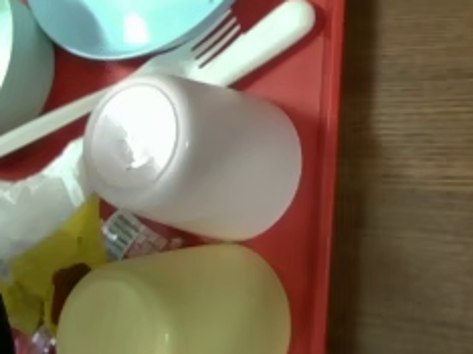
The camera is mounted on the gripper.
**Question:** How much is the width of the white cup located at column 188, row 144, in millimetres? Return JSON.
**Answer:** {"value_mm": 63}

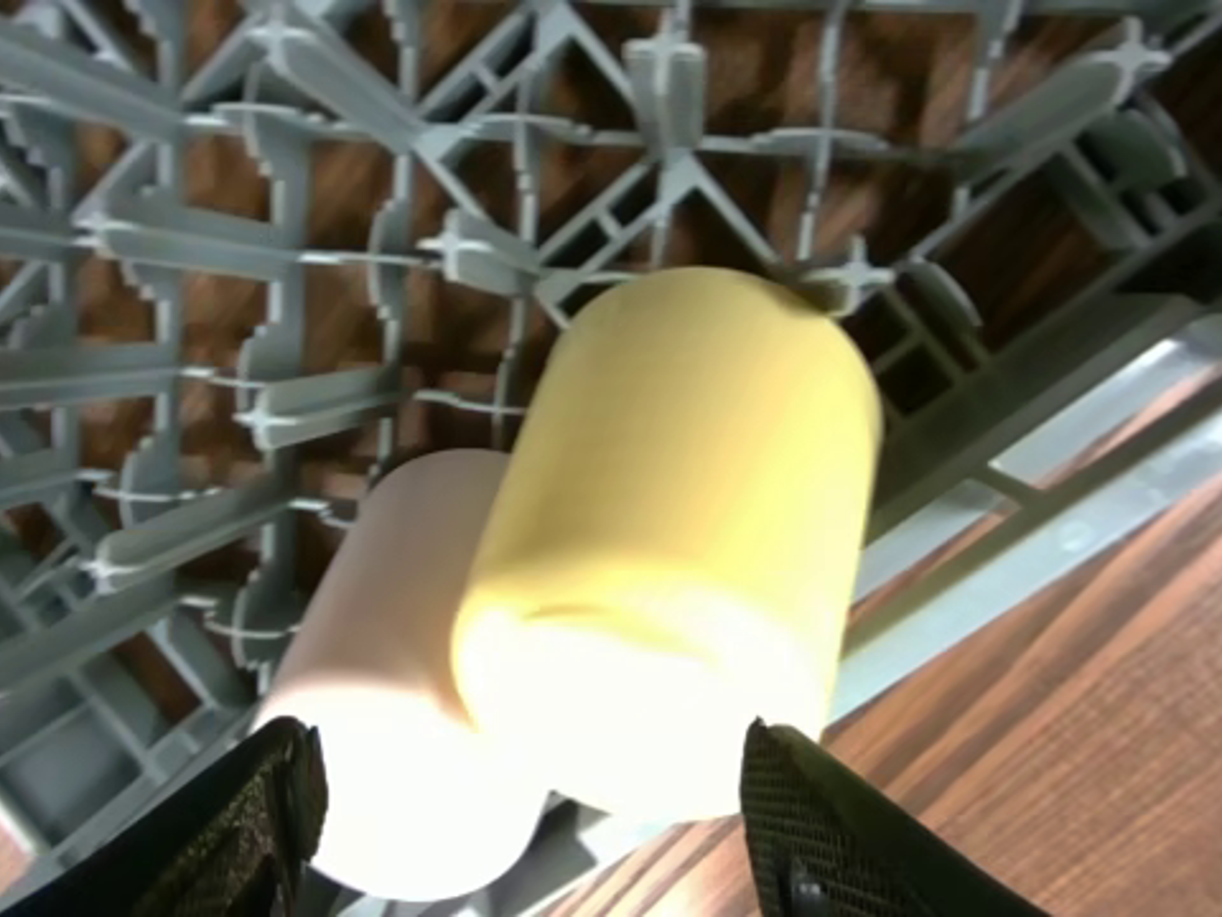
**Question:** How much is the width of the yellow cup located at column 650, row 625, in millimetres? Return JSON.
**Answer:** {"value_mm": 64}

